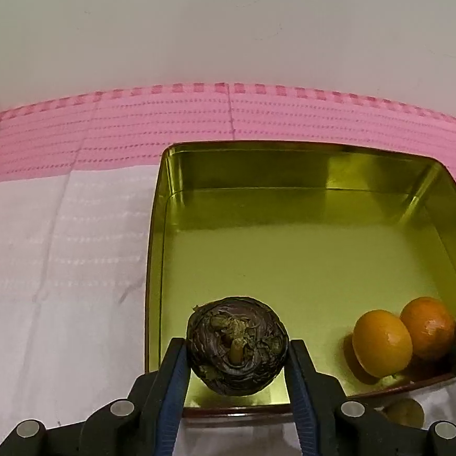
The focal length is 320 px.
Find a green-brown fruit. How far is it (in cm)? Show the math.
Position in the image: (238, 343)
Edge pixels: (188, 352), (288, 340)
Size in the image = √((288 - 188)² + (352 - 340)²) = 101 px
Real size ≈ 3.7 cm
Depth = focal length · real size / size in the image = 320 · 3.7 / 101 = 11.7 cm
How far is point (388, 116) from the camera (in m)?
0.354
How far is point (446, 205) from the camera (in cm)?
23.3
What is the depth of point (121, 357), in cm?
18.1
